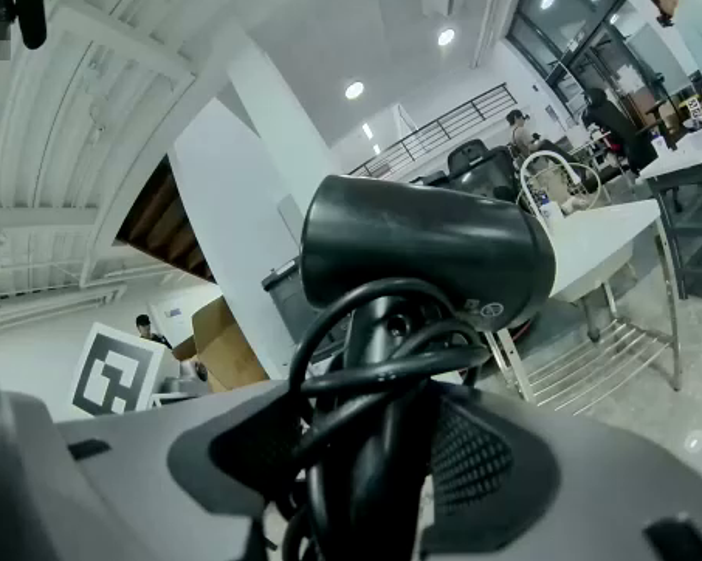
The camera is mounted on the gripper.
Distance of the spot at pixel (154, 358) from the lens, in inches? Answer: 4.6 inches.
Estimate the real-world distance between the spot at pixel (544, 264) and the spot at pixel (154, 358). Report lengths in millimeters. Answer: 228 millimeters.
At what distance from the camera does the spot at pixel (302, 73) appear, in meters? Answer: 3.777 meters.
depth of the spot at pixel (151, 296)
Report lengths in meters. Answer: 3.181 meters.
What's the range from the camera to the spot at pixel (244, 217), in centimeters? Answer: 163.0 centimeters.
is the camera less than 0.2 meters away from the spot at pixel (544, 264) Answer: Yes.
